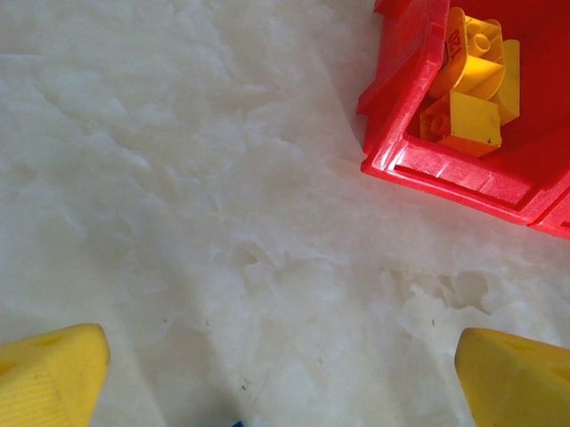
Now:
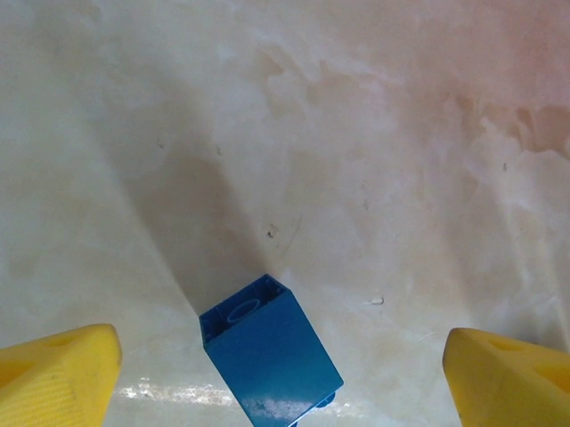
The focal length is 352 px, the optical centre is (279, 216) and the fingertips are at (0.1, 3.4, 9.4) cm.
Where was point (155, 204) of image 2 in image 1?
[157, 366]
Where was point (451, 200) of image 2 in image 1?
[390, 352]
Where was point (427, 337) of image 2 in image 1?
out of view
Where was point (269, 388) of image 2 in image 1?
out of view
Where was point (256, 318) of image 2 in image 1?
out of view
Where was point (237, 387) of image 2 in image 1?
out of view
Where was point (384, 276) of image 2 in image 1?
[337, 419]
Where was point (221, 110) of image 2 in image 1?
[211, 291]
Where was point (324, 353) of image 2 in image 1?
out of view
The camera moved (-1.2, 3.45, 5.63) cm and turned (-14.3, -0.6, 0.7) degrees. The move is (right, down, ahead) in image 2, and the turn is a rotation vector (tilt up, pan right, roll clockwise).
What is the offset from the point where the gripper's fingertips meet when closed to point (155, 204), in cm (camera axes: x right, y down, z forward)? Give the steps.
In image 1: (157, 366)
Lens distortion: small
Without the rotation = (157, 366) rotated by (14.3, 0.6, -0.7) degrees = (171, 271)
Disparity in y = 271 - 204 = 67 px
Pixels from centre = 271 - 216 = 55 px
Depth = (focal length * move down - pixels from centre * move ahead) / disparity = (352 * 3.45 - 55 * 5.63) / 67 = (1214.4 - 309.65) / 67 = 904.75 / 67 = 13.5 cm
Right of the camera = (x - centre x) * depth / focal length = (155 - 279) * 13.5 / 352 = -4.8 cm
Down from the camera = (y - centre y) * depth / focal length = (204 - 216) * 13.5 / 352 = -0.5 cm
From the fingertips = (right, down, depth) - fingertips = (-4.8, -0.5, 13.5) - (0.1, 3.4, 9.4) = (-4.9, -3.9, 4.1) cm
Between the fingers? no
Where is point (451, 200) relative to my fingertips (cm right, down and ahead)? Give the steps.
In image 1: (390, 352)
Lens distortion: small
Without the rotation = (390, 352) rotated by (14.3, 0.6, -0.7) degrees = (388, 257)
Disparity in x = 388 - 451 = -63 px
Pixels from centre = 388 - 279 = 109 px
Depth = (focal length * move right - pixels from centre * move ahead) / disparity = (352 * (-1.2) - 109 * 5.63) / (-63) = (-422.4 - 613.67) / (-63) = -1036.07 / (-63) = 16.4 cm
Right of the camera = (x - centre x) * depth / focal length = (451 - 279) * 16.4 / 352 = 8.0 cm
Down from the camera = (y - centre y) * depth / focal length = (200 - 216) * 16.4 / 352 = -0.7 cm
From the fingertips = (right, down, depth) - fingertips = (8.0, -0.7, 16.4) - (0.1, 3.4, 9.4) = (7.9, -4.1, 7.0) cm
Between the fingers? no
